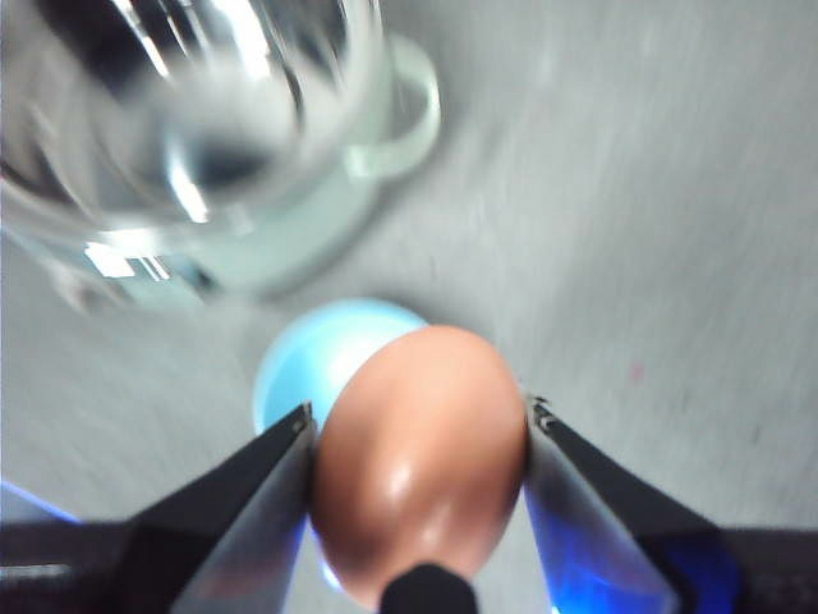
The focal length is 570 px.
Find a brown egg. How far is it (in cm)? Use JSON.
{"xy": [422, 459], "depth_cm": 10.4}
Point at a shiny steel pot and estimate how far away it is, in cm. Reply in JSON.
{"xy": [197, 146], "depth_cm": 39.5}
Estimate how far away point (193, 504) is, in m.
0.084
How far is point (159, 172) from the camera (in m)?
0.387
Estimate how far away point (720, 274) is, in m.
0.415
